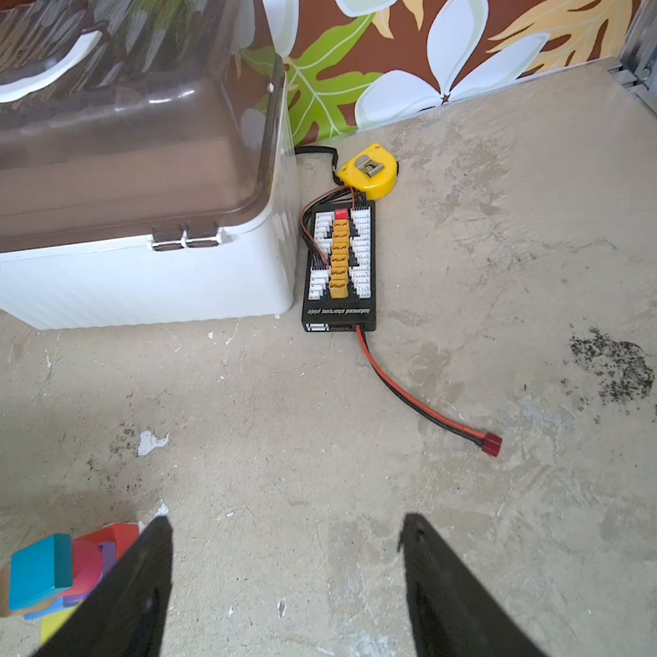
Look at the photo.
1. Compute the depth of the brown lid located at 138,147 in camera coordinates. Report lengths in centimetres. Tell me briefly.
21.4 centimeters, roughly.
2. The blue block located at 42,576 is how far from the camera in centimetres? Tell me briefly.
21.9 centimeters.
3. Could you tell me how far to the left or right the blue block located at 42,576 is from the fingers in centimetres? Tell me briefly.
About 14.2 centimeters left.
4. From the wrist cam's point of view, where is the brown lid located at 138,147 relative to the gripper's aim, horizontally and vertically in centimetres? Tell me briefly.
Correction is 8.2 centimeters left and 7.8 centimeters up.
